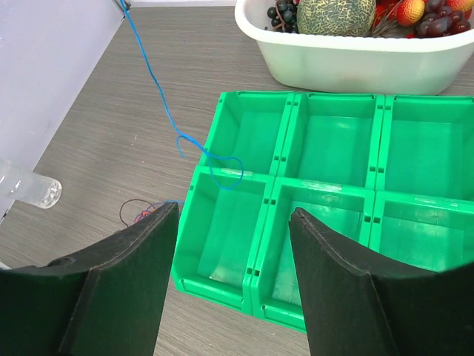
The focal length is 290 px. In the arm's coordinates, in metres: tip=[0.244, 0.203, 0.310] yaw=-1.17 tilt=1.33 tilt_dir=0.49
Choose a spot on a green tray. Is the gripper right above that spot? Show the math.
Green tray: at (379, 166)
Where the gripper would land: (306, 276)
Gap right in the image ≈ 0.108 m
Gap up in the image ≈ 0.115 m
Image right, in the arm's axes = (cos(yaw), sin(yaw)) = (cos(-1.17), sin(-1.17)) = (0.390, -0.921)
Image up, in the arm's axes = (-sin(yaw), cos(yaw)) = (0.921, 0.390)
Move = gap right × image right + gap up × image up = 0.108 × (0.390, -0.921) + 0.115 × (0.921, 0.390) = (0.148, -0.055) m
Target = tip + move = (0.244, 0.203) + (0.148, -0.055) = (0.392, 0.148) m
Distance to move = √(0.148² + (-0.055)²) = 0.158 m
Lined up (within 0.02 m)? 0.158 ≥ 0.02, so no
